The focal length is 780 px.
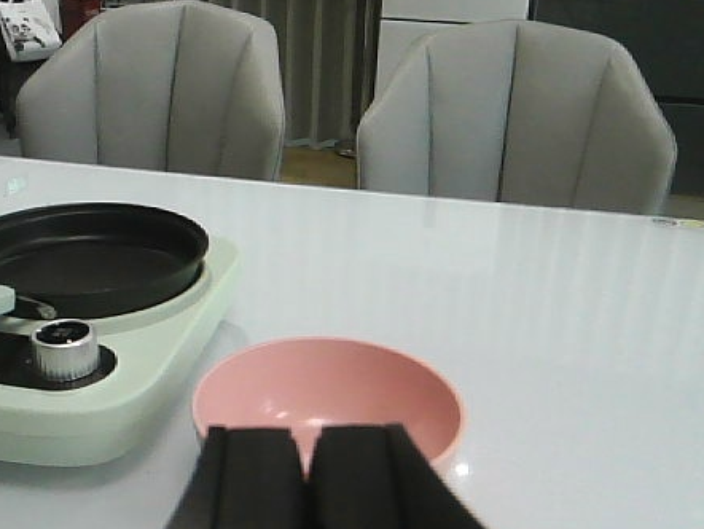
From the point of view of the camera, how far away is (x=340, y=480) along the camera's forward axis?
101mm

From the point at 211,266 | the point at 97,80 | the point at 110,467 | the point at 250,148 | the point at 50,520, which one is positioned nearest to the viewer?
the point at 50,520

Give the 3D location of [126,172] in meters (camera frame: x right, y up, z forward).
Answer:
(-0.272, 0.111, 0.929)

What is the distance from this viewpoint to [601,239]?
78.9 cm

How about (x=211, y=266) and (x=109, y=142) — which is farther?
(x=109, y=142)

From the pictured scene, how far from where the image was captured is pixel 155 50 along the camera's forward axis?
1.377 metres

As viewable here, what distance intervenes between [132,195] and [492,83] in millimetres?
701

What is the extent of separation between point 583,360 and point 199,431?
31.0 centimetres

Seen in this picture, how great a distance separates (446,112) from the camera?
1302 millimetres

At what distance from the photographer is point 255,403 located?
1.358 feet

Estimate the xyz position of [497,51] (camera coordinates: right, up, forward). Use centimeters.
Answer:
(24.0, 35.2, 132.0)

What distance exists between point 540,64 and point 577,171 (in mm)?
186

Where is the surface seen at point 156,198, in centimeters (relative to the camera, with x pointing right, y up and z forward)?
(-21.4, 7.2, 84.3)

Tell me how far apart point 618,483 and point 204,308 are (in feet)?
0.829

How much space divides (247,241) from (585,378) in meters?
0.342

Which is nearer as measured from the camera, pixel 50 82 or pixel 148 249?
pixel 148 249

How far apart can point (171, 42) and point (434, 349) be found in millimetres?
1016

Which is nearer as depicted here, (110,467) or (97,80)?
(110,467)

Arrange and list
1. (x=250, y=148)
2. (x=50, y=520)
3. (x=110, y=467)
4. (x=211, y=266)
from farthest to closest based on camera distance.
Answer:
(x=250, y=148) → (x=211, y=266) → (x=110, y=467) → (x=50, y=520)

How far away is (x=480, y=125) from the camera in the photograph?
1.315m

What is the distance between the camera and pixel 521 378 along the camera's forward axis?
0.529m

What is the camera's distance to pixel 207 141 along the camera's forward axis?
53.29 inches

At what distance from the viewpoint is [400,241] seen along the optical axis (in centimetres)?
76.1
